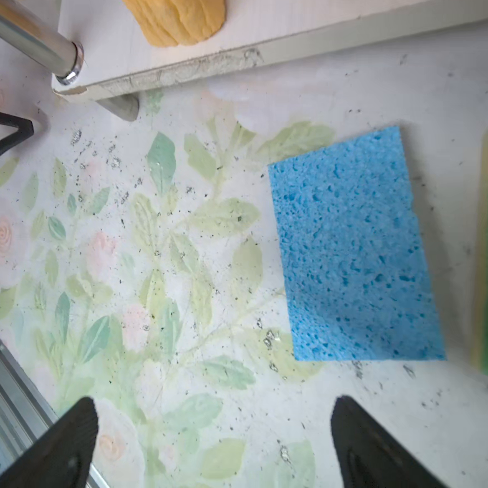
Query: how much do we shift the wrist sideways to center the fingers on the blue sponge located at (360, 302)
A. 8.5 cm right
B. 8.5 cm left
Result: A.
